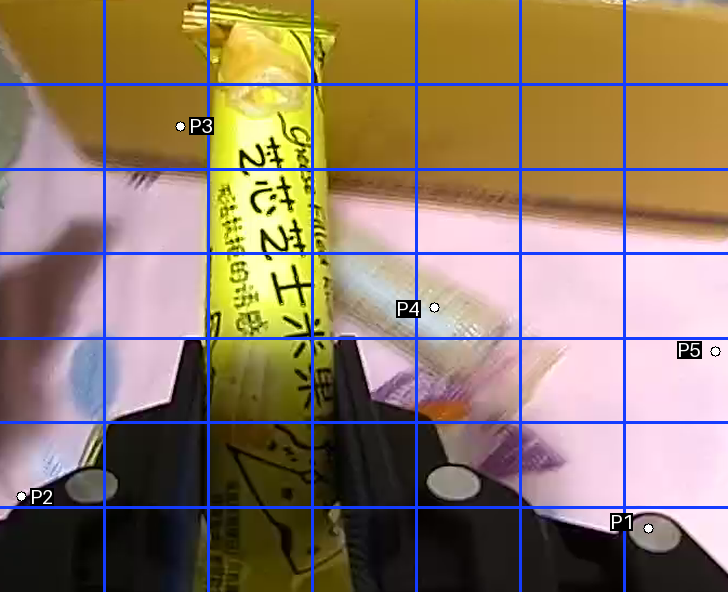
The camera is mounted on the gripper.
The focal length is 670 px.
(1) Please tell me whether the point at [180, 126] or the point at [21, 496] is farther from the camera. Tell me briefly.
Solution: That's the point at [180, 126].
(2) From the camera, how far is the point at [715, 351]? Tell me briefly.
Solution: Close to 0.247 m.
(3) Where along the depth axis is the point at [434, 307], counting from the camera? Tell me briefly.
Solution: 0.253 m.
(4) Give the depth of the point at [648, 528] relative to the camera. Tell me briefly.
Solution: That's 0.073 m.
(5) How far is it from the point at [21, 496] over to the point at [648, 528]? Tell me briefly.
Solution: The distance is about 0.268 m.
